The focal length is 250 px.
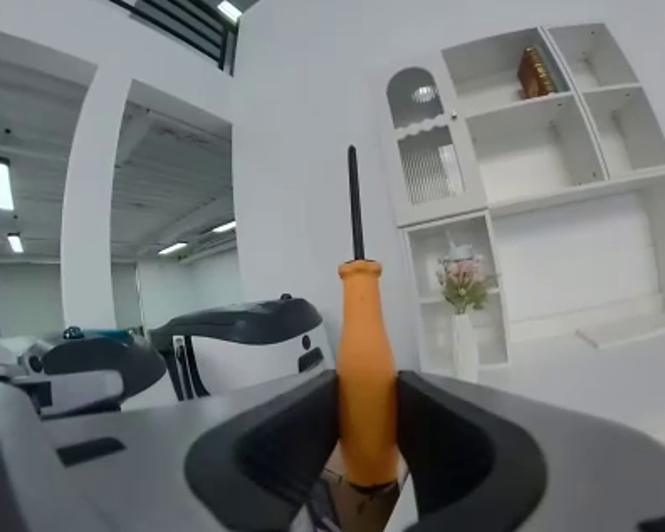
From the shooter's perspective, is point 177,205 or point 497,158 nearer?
point 497,158

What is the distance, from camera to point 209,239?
4.814 meters

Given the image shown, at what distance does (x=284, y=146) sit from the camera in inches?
54.81

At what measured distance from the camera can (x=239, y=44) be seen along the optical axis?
5.679 feet

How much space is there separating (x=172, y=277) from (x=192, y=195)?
134.98 inches

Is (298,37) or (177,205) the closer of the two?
(298,37)

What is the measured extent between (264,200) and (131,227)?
3836 millimetres

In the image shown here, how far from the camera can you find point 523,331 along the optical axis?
818mm

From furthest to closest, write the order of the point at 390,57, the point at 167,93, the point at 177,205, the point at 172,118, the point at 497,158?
the point at 177,205 → the point at 172,118 → the point at 167,93 → the point at 390,57 → the point at 497,158

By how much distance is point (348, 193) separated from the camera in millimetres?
1178

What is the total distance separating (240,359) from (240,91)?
74.52 inches

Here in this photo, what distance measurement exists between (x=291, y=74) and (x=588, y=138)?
1627mm

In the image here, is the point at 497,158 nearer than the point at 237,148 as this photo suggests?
Yes

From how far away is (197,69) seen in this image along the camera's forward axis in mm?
1440

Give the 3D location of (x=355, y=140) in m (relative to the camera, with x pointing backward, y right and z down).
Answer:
(-1.151, 0.101, -0.618)

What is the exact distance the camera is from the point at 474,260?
23.90 inches

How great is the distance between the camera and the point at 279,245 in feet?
4.667

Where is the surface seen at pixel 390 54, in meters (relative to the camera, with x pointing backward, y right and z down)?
(-1.031, 0.271, -1.092)

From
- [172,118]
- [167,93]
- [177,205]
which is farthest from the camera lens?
[177,205]

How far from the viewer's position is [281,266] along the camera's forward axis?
141.8 cm

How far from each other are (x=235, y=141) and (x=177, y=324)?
4.442 feet

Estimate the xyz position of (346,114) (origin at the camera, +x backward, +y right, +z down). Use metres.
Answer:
(-1.170, 0.058, -0.775)

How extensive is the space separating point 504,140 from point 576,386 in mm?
918
